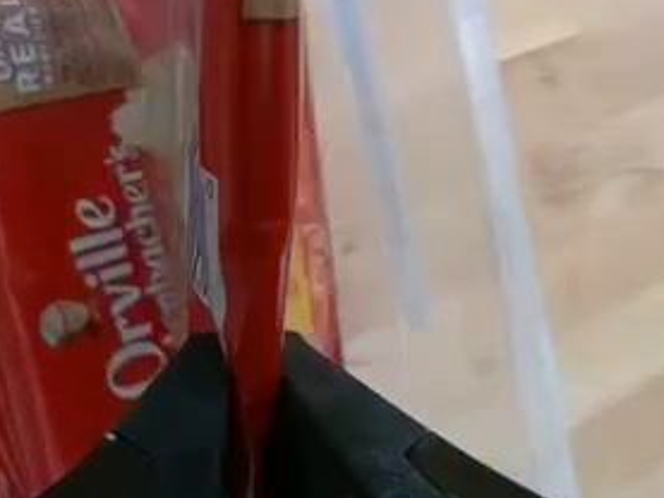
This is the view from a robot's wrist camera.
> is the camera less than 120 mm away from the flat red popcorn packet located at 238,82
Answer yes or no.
yes
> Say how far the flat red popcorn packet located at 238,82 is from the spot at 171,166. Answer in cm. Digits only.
9.6
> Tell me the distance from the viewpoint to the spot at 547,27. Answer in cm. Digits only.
40.8
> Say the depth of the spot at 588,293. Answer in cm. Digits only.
42.9
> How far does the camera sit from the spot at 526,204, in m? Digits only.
0.405
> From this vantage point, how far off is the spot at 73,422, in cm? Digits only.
17.1
